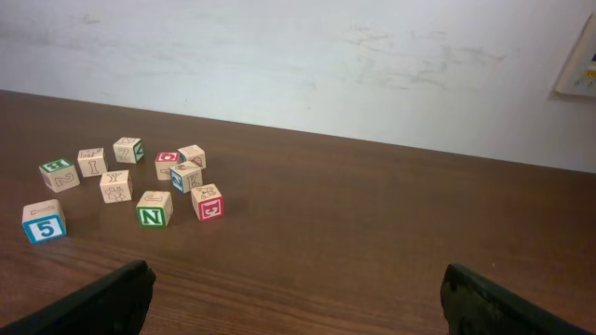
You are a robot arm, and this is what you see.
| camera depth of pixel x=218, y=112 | 64.9 centimetres |
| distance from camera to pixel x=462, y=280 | 8.4 centimetres |
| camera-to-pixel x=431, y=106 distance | 57.1 centimetres |
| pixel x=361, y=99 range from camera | 58.5 centimetres |
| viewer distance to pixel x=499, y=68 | 52.0 centimetres |
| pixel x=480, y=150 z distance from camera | 59.5 centimetres |
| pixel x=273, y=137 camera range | 60.0 centimetres |
